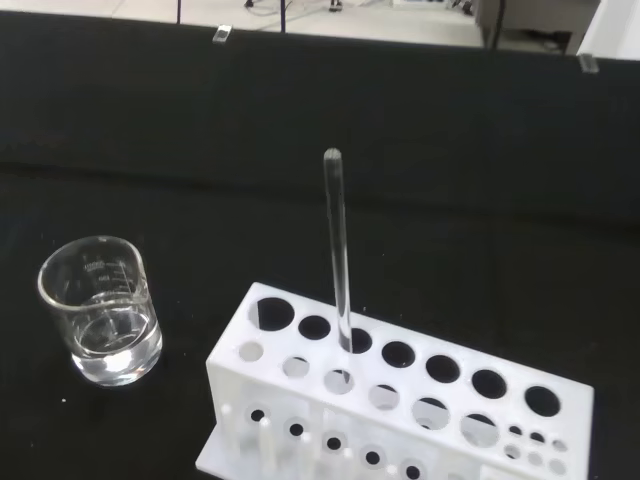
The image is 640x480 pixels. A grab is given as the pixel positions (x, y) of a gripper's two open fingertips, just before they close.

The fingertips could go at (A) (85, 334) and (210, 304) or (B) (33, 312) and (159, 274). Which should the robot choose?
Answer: B

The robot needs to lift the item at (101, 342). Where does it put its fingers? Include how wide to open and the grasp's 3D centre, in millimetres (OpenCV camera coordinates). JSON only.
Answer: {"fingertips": [[33, 320], [161, 276]], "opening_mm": 88, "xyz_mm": [-158, 40, 435]}

